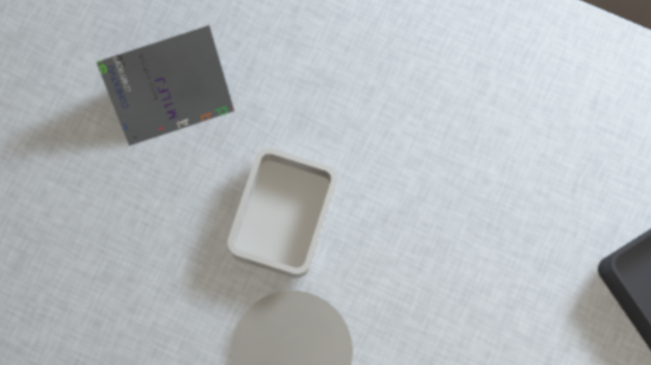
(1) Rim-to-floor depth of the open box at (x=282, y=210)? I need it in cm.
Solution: Approximately 2 cm.
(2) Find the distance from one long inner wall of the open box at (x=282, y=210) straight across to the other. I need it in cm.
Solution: Approximately 6 cm.
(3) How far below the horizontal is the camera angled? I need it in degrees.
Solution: Approximately 77°.
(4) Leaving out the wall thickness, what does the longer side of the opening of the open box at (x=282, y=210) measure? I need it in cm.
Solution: Approximately 8 cm.
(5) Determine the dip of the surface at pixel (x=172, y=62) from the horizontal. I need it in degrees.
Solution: Approximately 51°.
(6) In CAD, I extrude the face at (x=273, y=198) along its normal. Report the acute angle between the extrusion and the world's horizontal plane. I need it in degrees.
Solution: Approximately 90°.
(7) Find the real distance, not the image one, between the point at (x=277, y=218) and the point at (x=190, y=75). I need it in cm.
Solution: Approximately 13 cm.
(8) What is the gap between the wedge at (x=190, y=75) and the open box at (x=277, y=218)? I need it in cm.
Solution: Approximately 5 cm.
